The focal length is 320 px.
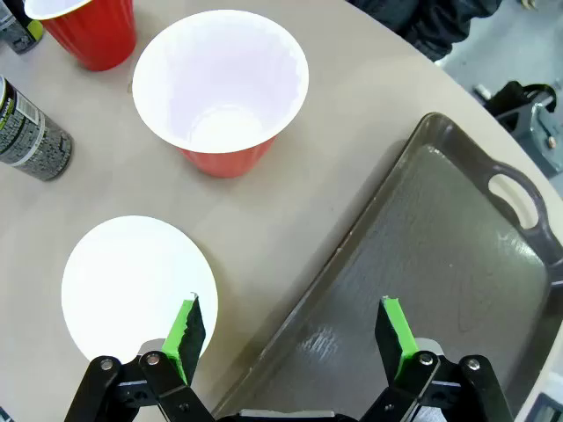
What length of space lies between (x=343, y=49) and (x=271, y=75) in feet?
0.462

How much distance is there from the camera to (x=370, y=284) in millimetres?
255

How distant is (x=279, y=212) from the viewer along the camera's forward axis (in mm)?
259

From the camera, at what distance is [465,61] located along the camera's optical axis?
1.392 metres

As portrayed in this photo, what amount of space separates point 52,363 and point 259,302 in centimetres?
20.1

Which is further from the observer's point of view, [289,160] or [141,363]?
[289,160]

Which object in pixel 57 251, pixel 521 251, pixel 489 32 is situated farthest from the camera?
pixel 489 32

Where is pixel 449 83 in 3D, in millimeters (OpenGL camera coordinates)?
(185, 152, -307)

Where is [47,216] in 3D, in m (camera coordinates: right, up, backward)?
(-0.213, 0.001, -0.230)

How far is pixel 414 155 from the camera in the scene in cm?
28.1

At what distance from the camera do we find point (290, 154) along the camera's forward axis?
26.9cm

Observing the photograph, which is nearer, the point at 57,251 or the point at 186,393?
the point at 186,393

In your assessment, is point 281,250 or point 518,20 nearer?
point 281,250

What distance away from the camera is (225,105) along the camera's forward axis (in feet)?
0.855

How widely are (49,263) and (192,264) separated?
0.146 meters

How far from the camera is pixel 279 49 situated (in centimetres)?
17.5

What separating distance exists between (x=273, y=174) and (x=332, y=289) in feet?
0.349

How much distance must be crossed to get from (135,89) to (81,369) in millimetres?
230

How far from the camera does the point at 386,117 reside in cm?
28.8

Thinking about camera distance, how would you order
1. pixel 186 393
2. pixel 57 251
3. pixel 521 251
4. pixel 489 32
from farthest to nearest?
pixel 489 32 → pixel 521 251 → pixel 57 251 → pixel 186 393

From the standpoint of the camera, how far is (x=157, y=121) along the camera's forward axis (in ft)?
0.531

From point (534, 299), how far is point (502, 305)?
60 mm

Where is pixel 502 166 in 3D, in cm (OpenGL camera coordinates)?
(22.1, 5.2, -27.1)
